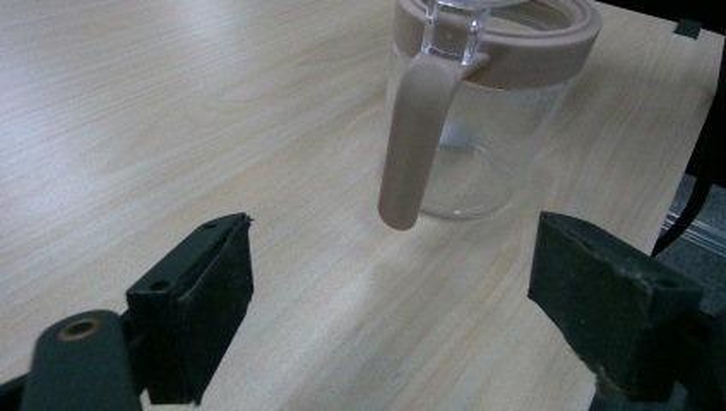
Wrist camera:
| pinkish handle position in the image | [415, 146] |
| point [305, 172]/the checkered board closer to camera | no checkered board in view |
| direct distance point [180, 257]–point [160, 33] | 324mm |
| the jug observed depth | 152mm |
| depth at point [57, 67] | 268mm |
